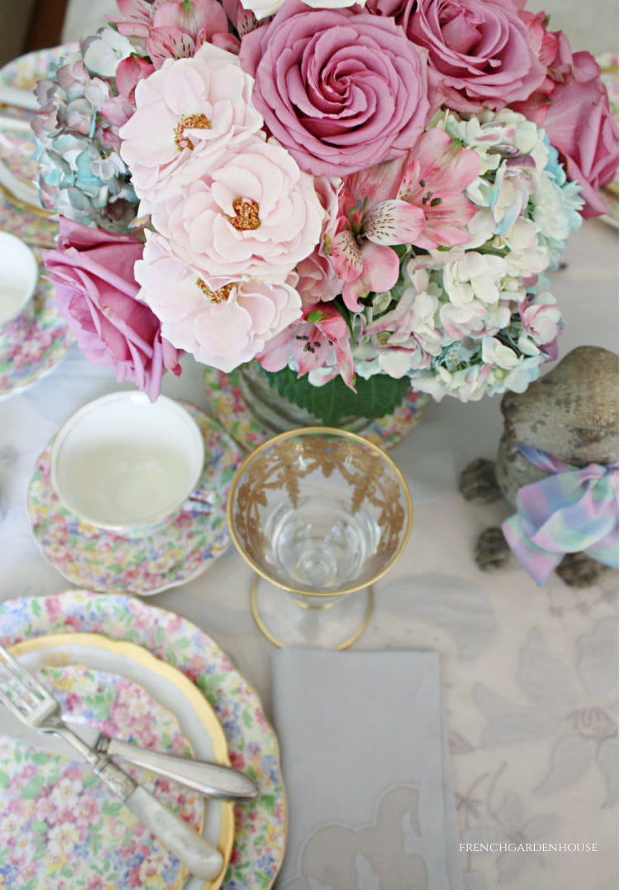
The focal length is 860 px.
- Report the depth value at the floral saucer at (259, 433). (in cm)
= 52.7
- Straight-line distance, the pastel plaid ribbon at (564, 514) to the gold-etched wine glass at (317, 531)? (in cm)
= 13.4
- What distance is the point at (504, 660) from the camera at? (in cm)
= 47.3
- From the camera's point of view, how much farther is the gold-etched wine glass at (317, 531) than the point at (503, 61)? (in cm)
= 14.5
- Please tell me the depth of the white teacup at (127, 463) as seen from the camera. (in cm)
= 50.4
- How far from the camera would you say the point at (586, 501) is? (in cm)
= 44.0
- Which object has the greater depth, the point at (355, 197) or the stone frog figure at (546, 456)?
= stone frog figure at (546, 456)
